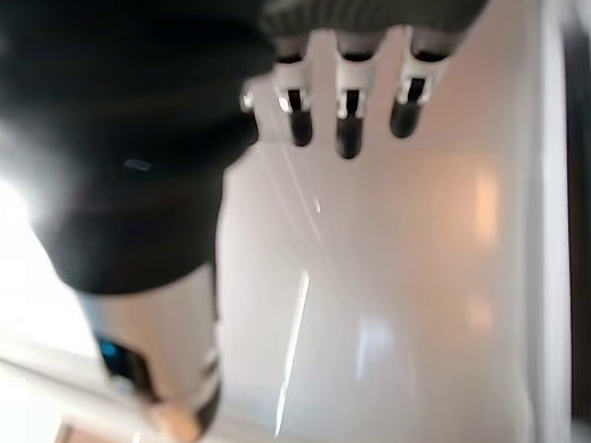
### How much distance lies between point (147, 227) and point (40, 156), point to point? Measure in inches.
about 0.7 in

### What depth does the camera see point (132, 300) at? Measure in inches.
about 2.8 in

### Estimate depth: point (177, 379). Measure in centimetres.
about 8.7 cm

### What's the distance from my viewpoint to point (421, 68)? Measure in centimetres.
about 15.3 cm

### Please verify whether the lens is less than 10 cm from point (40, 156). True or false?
true

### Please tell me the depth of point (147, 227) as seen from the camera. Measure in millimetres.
about 65 mm

